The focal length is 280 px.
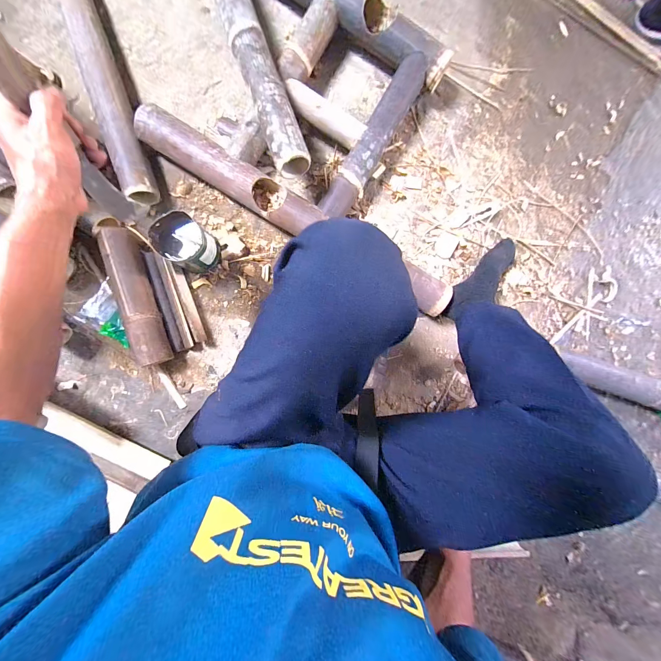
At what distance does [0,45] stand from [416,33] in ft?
2.233

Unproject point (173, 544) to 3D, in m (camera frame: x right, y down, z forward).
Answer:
(-0.096, 0.131, 0.170)

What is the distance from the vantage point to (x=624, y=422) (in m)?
0.710

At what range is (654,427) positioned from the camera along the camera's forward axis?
685 mm

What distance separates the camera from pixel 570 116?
2.286 ft

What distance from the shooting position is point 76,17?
0.563 metres

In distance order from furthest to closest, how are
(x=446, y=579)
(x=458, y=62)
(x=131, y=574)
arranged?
(x=458, y=62) → (x=446, y=579) → (x=131, y=574)

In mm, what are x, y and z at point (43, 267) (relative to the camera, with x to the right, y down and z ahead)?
(-285, -63, 276)

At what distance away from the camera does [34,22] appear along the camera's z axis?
0.627 m

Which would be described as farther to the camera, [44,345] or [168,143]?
[168,143]

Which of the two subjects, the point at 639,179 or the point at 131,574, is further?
the point at 639,179

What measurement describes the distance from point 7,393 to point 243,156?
1.828 ft

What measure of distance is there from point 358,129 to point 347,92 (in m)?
0.128

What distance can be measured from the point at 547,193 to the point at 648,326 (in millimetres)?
418

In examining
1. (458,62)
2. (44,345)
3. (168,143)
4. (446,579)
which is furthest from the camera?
(458,62)

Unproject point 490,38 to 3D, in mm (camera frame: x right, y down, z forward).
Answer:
(392, -717, 683)

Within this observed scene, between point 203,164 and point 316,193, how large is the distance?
25.1cm

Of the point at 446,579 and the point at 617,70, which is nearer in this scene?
the point at 446,579

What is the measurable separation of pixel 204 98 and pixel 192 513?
0.842 metres

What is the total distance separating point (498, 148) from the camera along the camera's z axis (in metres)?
0.692

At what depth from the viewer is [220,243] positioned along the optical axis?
0.653m

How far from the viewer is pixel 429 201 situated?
0.684m

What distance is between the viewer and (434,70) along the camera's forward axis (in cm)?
60.7
